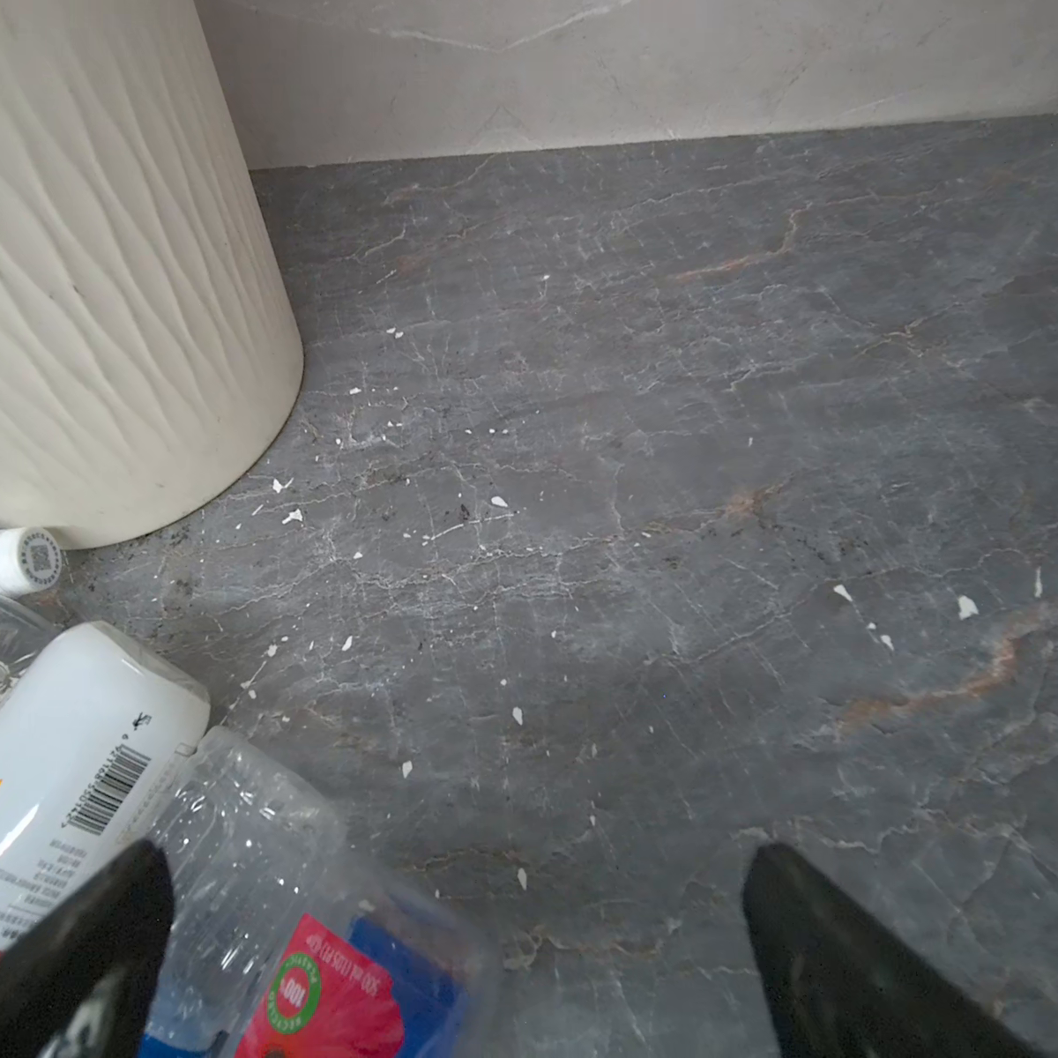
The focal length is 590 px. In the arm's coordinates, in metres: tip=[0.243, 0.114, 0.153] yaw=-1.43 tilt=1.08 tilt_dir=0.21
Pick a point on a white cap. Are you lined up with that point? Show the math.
White cap: at (18, 553)
Going straight down, the gripper lands at: (506, 924)
Gap right in the image ≈ -0.216 m
Gap up in the image ≈ 0.139 m
Image right, in the arm's axes = (cos(yaw), sin(yaw)) = (cos(-1.43), sin(-1.43)) = (0.140, -0.990)
Image up, in the arm's axes = (-sin(yaw), cos(yaw)) = (0.990, 0.140)
Move = gap right × image right + gap up × image up = -0.216 × (0.140, -0.990) + 0.139 × (0.990, 0.140) = (0.107, 0.233) m
New position = tip + move = (0.243, 0.114) + (0.107, 0.233) = (0.350, 0.347) m
Distance to move = √(0.107² + 0.233²) = 0.256 m
Lined up (within 0.02 m)? 0.256 ≥ 0.02, so no
